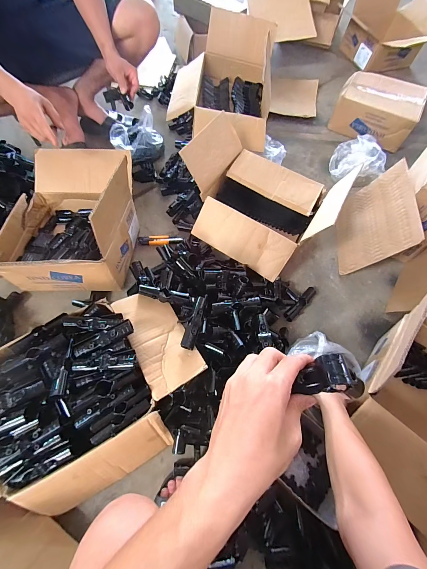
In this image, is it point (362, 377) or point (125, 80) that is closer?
point (362, 377)

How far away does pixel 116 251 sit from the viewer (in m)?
0.712

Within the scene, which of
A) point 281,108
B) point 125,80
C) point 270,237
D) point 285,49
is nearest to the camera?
point 270,237

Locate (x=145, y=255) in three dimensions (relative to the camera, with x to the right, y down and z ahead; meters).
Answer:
(-0.235, -0.099, 0.886)

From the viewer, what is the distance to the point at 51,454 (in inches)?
19.94

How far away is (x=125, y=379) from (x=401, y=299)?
2.826ft

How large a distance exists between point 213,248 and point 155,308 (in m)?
0.290

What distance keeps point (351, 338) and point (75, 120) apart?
1.287 meters

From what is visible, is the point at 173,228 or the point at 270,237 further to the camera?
the point at 173,228

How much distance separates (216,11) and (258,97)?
0.330 meters

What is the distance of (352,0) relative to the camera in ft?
4.916

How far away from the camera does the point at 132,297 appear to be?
675 millimetres

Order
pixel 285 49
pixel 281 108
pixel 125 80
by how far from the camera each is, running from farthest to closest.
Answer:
1. pixel 285 49
2. pixel 281 108
3. pixel 125 80

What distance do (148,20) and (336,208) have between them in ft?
2.985

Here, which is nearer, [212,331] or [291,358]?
[291,358]

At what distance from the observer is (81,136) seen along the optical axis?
1.037 metres

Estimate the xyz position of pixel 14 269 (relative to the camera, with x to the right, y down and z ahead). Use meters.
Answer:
(-0.528, -0.040, 0.683)

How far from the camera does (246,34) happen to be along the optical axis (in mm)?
1045

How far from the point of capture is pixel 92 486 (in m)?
0.560

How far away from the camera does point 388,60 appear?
1394mm

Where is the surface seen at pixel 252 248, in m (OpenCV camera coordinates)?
(0.119, -0.112, 0.792)

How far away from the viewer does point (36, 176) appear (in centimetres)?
81.8

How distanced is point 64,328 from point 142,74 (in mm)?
1351
